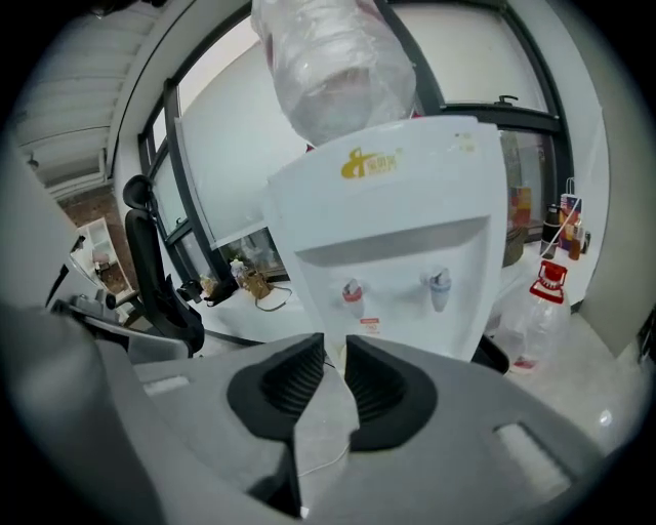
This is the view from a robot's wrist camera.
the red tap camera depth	19 centimeters
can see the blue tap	1
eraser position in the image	not in this picture
